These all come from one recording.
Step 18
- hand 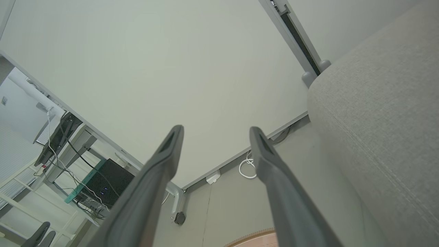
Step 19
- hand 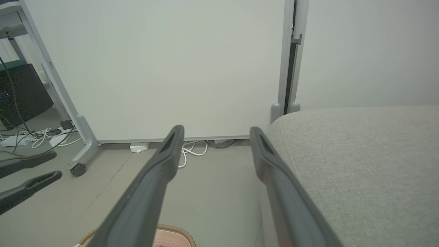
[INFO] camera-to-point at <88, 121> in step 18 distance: 0.865 meters
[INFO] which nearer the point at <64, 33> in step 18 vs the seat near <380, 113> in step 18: The seat near <380, 113> in step 18
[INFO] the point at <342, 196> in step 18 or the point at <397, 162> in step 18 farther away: The point at <342, 196> in step 18
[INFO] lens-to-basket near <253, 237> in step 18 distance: 0.450 meters
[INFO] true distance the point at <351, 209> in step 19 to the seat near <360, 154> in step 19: 0.105 meters
